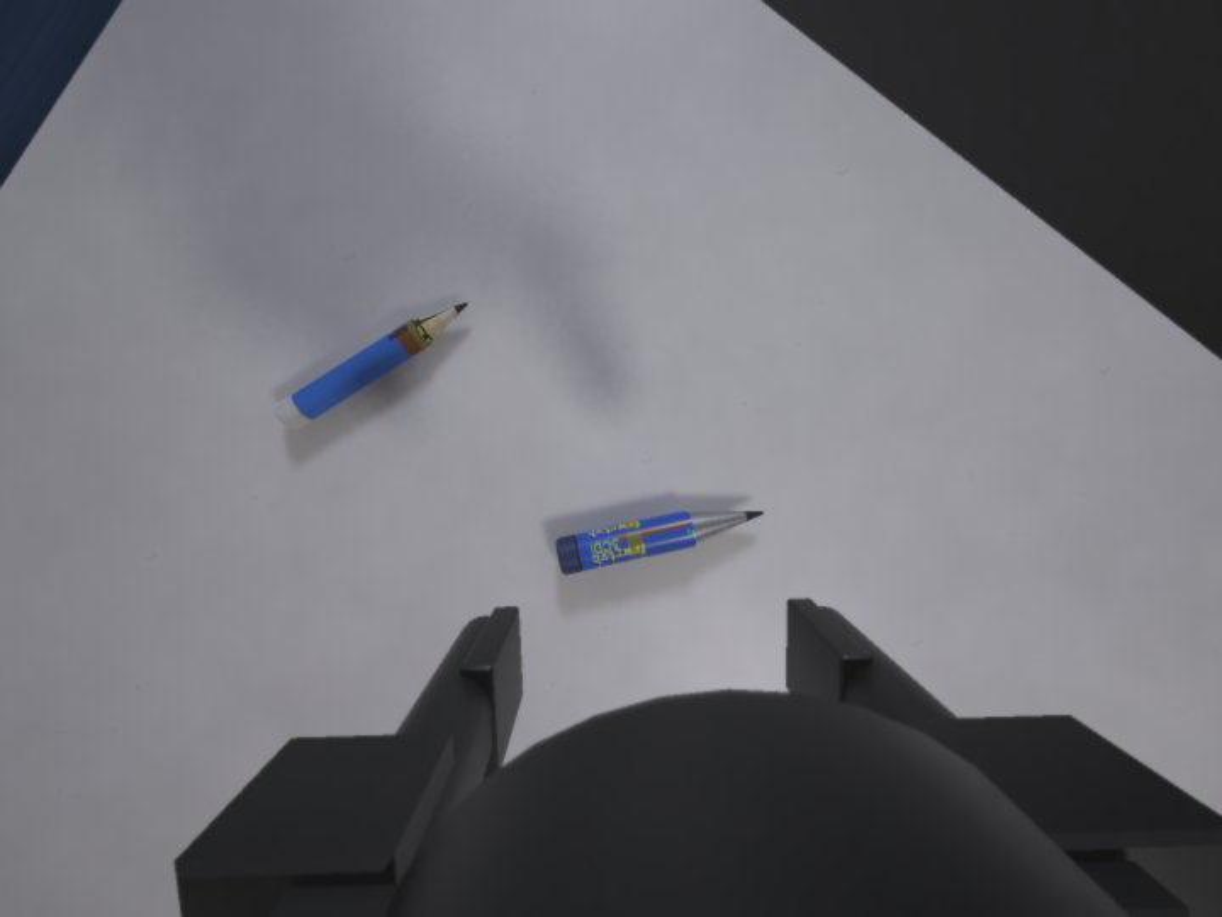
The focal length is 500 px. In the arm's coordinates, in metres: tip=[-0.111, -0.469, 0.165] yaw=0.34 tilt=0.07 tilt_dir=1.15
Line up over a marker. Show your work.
Marker: pixel (644, 539)
Going straight down, the gripper lands at: (625, 560)
Error right in the picture ≈ 0.007 m
Error up in the picture ≈ 0.009 m
Picture right, in the arm's axes = (cos(yaw), sin(yaw)) = (cos(0.34), sin(0.34)) = (0.943, 0.333)
Picture up, in the arm's axes = (-sin(yaw), cos(yaw)) = (-0.333, 0.943)
Move = error right × picture right + error up × picture up = 0.007 × (0.943, 0.333) + 0.009 × (-0.333, 0.943) = (0.004, 0.011) m
New position = tip + move = (-0.111, -0.469) + (0.004, 0.011) = (-0.107, -0.458) m
Distance to move = √(0.004² + 0.011²) = 0.012 m
Lined up before the move (within 0.02 m)? 0.012 < 0.02, so yes
